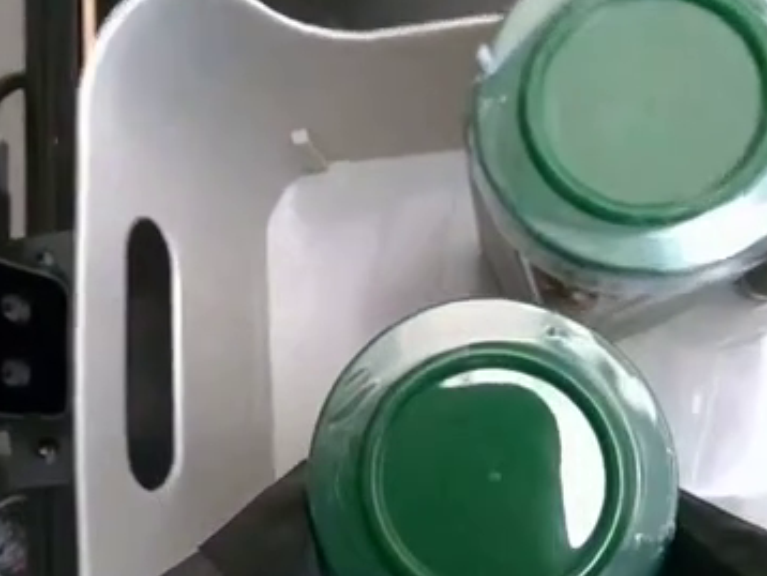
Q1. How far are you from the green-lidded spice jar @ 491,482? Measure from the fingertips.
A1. approx 2.8 centimeters

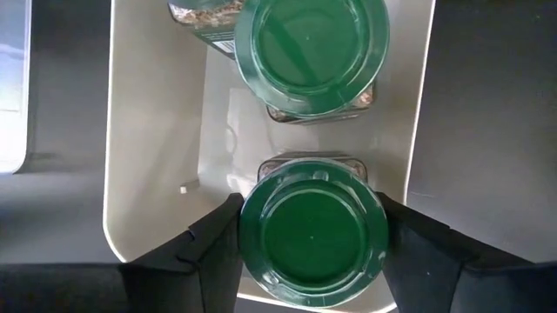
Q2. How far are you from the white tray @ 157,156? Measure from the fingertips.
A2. approx 9.4 centimeters

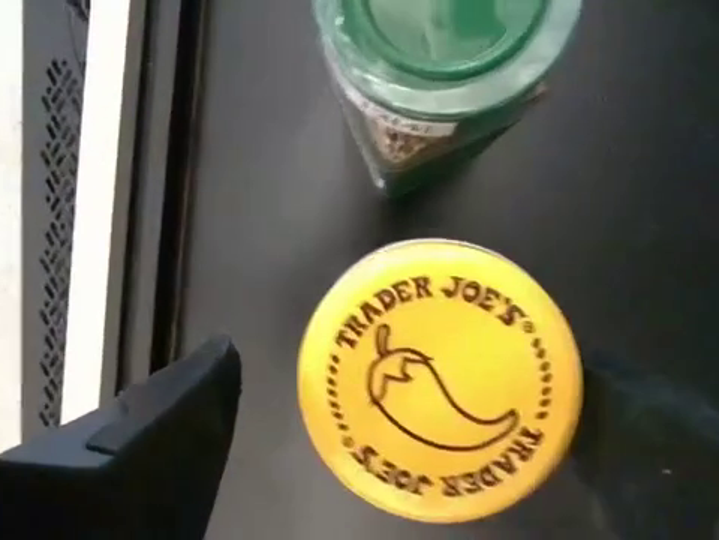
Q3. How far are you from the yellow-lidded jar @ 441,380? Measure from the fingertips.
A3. approx 3.5 centimeters

